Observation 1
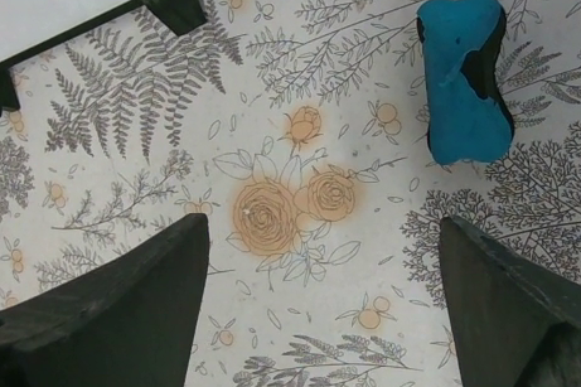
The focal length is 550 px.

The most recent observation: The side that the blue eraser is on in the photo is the right.
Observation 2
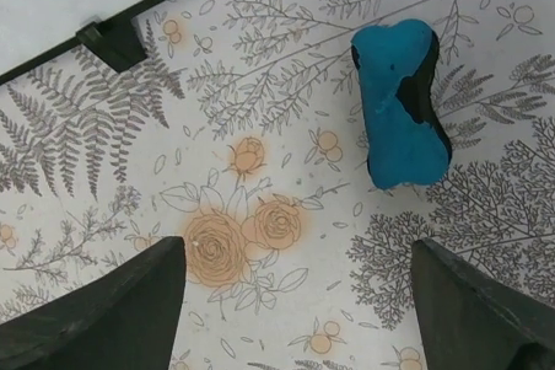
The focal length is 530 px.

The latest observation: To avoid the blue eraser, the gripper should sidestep left.
